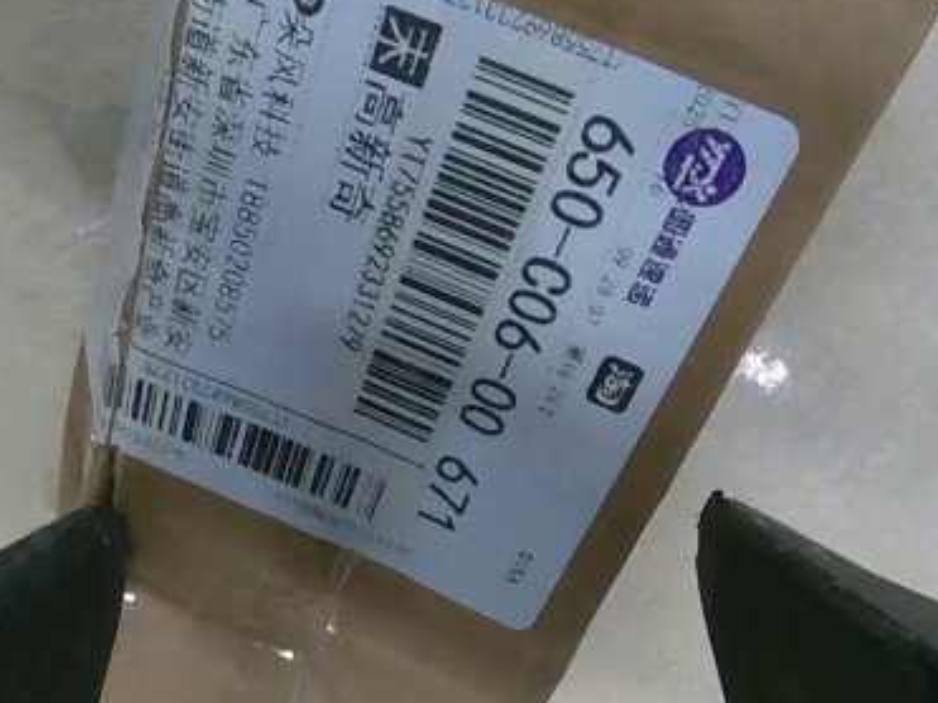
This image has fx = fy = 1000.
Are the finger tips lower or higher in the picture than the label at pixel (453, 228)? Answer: Lower.
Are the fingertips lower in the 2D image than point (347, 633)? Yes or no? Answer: No.
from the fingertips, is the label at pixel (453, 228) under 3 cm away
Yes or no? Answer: No.
